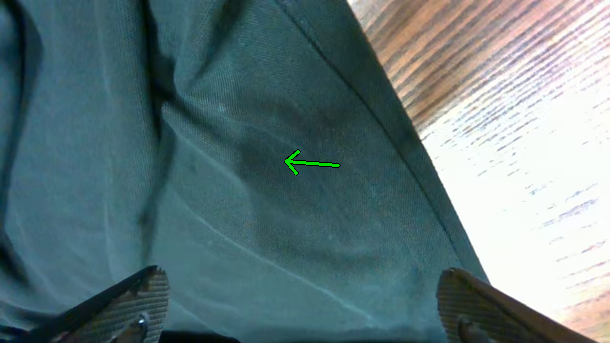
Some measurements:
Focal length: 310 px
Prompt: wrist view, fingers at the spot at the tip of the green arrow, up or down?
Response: up

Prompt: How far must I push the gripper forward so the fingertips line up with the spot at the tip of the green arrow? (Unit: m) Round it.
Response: 0.06 metres

